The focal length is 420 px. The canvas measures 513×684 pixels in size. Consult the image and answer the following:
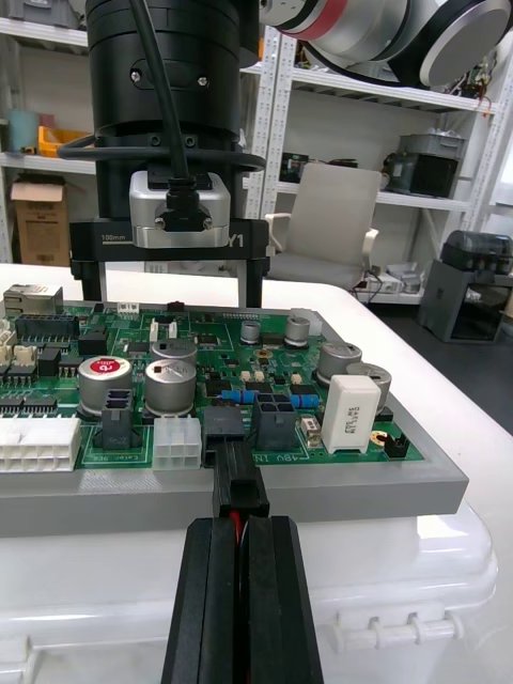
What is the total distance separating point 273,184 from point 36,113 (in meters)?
1.404

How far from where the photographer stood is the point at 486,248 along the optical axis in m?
2.617

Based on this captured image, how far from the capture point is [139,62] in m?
0.213

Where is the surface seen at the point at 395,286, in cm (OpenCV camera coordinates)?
(101.7, -38.0, 297.9)

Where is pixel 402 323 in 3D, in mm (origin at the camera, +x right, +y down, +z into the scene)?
(1059, -121, 2968)

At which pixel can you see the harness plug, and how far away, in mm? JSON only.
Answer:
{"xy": [238, 486], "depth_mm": 108}

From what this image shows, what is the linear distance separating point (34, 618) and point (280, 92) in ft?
8.733

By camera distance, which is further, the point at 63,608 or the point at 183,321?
the point at 183,321

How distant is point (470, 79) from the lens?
2.679m

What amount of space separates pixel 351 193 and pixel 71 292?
1.876m

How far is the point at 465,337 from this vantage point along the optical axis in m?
2.778

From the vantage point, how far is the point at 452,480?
0.128m

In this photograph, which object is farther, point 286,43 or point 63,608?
point 286,43

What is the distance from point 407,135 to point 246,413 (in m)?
3.298

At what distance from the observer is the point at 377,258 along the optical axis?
10.574 ft

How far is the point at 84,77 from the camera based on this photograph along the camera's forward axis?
245.7 cm

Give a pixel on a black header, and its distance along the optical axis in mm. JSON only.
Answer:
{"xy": [228, 424], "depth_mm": 126}

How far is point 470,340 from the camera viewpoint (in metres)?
2.780

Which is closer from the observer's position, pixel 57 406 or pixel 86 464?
pixel 86 464
